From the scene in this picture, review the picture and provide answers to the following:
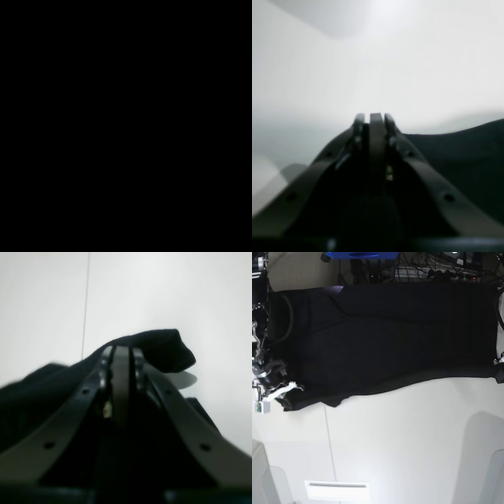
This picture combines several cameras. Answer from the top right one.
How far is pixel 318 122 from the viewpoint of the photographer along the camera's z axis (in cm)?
21.1

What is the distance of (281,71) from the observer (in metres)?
0.211

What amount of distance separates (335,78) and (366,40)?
7.4 cm

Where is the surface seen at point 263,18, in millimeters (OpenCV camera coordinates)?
(-137, -129, 222)

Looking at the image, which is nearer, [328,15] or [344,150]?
[344,150]

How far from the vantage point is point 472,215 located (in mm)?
57

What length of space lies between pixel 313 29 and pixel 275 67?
0.072 m

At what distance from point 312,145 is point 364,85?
99 mm

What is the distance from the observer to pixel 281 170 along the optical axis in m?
0.188

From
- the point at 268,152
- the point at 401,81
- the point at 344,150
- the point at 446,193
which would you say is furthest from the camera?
the point at 401,81

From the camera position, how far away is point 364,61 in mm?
250

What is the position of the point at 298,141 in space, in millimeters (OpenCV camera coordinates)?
(-85, 16, 199)

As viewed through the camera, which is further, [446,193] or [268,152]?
[268,152]

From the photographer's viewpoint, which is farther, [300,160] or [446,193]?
[300,160]

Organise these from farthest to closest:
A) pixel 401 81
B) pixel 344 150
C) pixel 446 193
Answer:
1. pixel 401 81
2. pixel 344 150
3. pixel 446 193

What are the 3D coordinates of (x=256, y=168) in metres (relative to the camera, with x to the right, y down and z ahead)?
(-0.119, 0.042, 0.180)

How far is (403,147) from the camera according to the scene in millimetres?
91

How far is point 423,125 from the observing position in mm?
255

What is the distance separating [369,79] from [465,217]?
0.213 m

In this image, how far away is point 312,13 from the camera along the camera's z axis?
245mm

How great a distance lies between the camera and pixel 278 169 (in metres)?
0.187

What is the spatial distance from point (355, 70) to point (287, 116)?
10.1 cm

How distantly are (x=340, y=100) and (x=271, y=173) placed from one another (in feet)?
0.352
